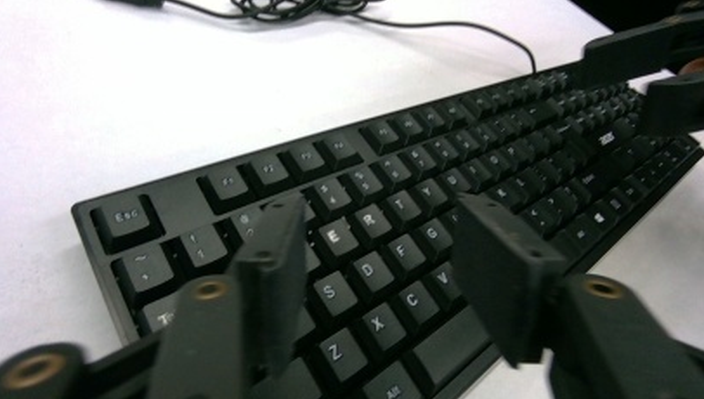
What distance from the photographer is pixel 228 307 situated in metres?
0.064

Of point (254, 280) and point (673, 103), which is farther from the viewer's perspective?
point (673, 103)

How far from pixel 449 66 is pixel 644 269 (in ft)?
0.642

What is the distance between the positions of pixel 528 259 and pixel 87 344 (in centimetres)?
13.5

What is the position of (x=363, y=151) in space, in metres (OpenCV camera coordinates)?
(0.006, -0.024, 0.188)

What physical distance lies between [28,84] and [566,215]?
0.913 feet

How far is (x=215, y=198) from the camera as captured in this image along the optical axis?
14.5cm

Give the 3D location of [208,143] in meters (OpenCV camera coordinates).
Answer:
(-0.071, -0.028, 0.185)

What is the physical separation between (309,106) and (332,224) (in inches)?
3.87

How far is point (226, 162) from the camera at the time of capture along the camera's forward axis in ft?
0.515

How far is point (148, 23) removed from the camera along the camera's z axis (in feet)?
0.736

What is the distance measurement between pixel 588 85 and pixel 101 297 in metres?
0.240

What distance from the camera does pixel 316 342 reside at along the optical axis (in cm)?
13.0

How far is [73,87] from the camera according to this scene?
0.589ft

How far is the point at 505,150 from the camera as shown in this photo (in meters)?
0.220

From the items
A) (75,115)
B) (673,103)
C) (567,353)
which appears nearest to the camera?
(567,353)

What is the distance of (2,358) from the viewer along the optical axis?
0.369 ft

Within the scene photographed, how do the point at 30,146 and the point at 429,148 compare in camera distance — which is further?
the point at 429,148

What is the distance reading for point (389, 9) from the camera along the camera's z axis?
333 millimetres

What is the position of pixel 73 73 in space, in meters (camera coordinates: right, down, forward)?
(-0.139, -0.063, 0.185)

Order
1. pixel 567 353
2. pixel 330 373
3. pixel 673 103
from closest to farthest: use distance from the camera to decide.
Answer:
1. pixel 567 353
2. pixel 330 373
3. pixel 673 103

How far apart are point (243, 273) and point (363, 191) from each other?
3.99 inches

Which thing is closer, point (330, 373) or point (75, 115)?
point (330, 373)
